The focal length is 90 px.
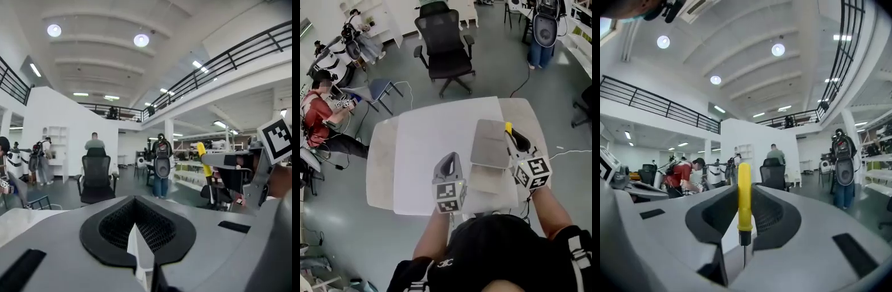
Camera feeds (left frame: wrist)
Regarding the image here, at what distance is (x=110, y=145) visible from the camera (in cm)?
343.2

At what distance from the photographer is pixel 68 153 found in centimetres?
264.4

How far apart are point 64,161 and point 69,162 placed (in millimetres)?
287

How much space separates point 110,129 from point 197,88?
3.310m

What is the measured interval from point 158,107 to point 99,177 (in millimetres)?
4636

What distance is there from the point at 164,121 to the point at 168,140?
0.860m

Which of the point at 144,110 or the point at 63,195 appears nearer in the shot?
the point at 63,195

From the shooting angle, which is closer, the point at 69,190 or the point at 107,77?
the point at 69,190

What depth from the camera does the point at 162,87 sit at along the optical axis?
20.437 feet

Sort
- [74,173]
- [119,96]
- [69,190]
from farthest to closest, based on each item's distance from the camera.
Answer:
[119,96] → [74,173] → [69,190]

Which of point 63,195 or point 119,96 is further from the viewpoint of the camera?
point 119,96

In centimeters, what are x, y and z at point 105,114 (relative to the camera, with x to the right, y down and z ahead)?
(-223.6, -180.7, 497.9)

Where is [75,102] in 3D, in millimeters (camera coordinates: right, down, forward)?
(-2580, -1682, 2790)

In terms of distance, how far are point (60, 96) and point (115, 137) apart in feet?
8.974

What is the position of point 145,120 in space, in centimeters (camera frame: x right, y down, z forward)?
(-0.1, -136.0, 500.7)

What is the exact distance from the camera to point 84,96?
6338 millimetres

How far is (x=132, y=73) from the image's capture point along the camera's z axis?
16.935 ft

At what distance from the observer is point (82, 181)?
260.2cm

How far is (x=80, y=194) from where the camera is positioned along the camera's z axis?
1134 mm

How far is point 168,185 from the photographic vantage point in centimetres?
295.7

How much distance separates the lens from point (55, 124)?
2416 mm

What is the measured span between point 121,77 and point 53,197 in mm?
6989

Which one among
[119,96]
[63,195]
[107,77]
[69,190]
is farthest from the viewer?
[119,96]
